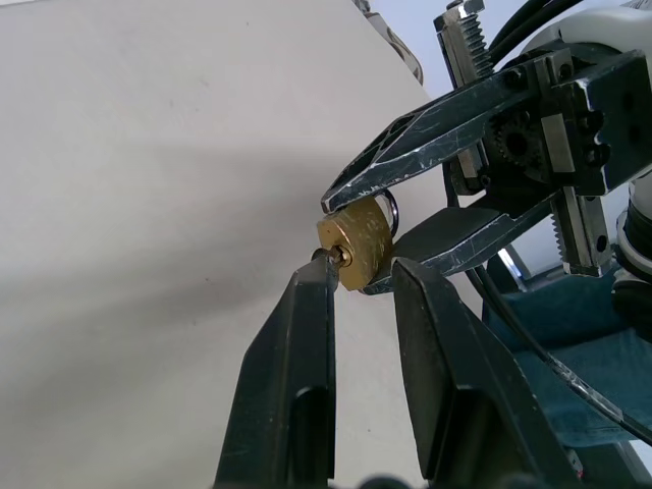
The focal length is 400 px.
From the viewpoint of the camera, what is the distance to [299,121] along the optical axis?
31.0 centimetres

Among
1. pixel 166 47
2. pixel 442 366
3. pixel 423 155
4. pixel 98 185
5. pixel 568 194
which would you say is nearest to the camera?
pixel 442 366

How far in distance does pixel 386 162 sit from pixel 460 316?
0.049 meters

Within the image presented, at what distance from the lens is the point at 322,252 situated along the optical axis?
0.121 metres

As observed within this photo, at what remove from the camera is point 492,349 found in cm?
6.6

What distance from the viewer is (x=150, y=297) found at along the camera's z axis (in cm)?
17.3

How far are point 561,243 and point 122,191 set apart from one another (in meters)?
0.186

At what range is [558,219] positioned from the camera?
0.137m

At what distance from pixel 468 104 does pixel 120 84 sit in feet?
0.609

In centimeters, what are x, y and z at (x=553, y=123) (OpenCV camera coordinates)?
(6.9, -3.7, 12.0)

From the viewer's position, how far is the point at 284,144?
28.7 cm

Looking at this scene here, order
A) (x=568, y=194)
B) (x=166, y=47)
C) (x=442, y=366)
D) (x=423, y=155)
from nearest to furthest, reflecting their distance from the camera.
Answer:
1. (x=442, y=366)
2. (x=423, y=155)
3. (x=568, y=194)
4. (x=166, y=47)

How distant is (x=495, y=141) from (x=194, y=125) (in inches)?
6.73

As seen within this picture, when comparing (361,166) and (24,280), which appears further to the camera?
(24,280)

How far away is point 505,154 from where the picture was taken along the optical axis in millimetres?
138

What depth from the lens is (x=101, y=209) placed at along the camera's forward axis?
17.6 cm

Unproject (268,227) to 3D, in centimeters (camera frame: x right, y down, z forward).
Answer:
(-3.4, -1.1, 24.0)

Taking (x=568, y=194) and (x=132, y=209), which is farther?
(x=132, y=209)

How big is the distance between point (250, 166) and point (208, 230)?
0.203 feet

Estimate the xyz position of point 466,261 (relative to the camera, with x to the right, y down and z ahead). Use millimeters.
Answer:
(42, 5, 120)

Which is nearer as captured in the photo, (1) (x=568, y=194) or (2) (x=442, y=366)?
(2) (x=442, y=366)

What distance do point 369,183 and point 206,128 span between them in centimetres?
16.7

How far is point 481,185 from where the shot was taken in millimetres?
150
